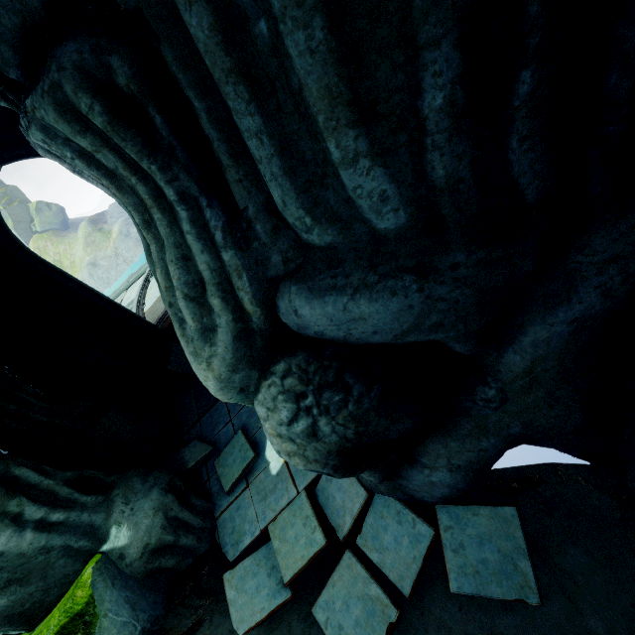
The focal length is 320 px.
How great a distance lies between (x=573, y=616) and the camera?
8.90 feet

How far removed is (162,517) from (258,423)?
2.02m

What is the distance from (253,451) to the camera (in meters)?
5.52

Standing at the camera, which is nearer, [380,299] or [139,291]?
[380,299]

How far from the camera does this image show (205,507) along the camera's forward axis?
536 centimetres

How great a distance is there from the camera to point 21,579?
3926 mm

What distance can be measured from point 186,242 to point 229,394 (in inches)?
54.2

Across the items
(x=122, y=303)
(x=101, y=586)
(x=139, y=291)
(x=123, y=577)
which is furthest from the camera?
(x=122, y=303)

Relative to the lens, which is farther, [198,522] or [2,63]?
[198,522]

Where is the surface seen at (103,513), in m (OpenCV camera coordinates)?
(-3.01, 2.76, 4.47)

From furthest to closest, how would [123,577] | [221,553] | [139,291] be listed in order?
[139,291] → [221,553] → [123,577]

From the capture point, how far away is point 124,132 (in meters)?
1.86

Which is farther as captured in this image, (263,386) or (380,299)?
(263,386)

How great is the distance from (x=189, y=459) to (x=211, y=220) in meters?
5.43

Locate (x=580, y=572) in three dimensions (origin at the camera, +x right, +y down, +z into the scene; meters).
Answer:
(2.33, 2.26, 2.80)

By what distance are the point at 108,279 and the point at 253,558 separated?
5692 cm

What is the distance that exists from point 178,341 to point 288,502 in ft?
19.1

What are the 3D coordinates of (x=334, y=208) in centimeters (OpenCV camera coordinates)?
(10, -63, 183)

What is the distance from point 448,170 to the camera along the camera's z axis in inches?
60.3

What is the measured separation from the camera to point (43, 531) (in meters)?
4.05

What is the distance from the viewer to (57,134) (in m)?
1.98

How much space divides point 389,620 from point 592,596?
189 cm

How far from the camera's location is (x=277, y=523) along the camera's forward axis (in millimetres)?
4586
